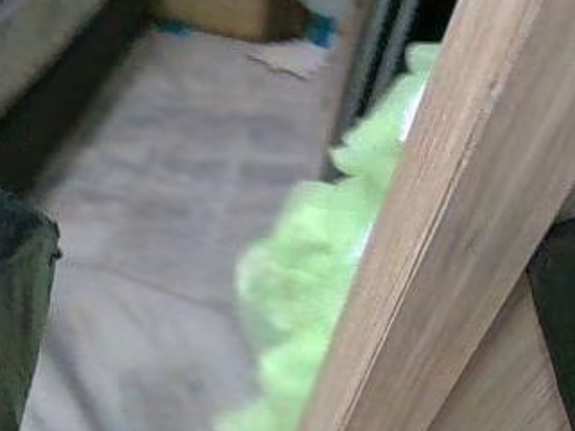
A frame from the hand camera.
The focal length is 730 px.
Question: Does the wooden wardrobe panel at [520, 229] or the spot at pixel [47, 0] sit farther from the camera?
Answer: The spot at pixel [47, 0].

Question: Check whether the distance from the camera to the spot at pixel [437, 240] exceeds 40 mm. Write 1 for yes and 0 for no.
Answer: 1

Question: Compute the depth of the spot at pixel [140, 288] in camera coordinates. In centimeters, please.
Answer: 109.4 cm.

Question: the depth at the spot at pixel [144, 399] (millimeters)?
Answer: 950 mm.

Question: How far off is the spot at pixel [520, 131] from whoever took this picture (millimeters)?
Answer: 81 mm.

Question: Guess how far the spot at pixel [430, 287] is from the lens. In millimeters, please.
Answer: 96 mm.

